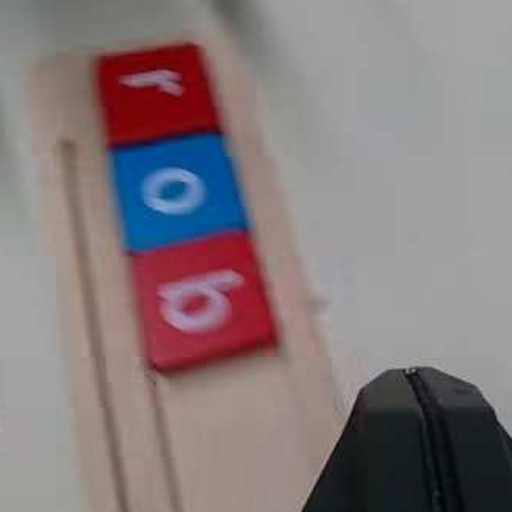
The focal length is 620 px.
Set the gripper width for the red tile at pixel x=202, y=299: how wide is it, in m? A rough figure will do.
approx. 0.03 meters
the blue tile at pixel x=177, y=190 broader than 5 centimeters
no
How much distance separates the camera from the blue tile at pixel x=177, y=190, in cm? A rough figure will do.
approx. 15 centimeters
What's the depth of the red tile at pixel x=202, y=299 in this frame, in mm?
approx. 141 millimeters
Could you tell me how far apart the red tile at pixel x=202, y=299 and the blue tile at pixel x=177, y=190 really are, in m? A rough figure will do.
approx. 0.03 meters
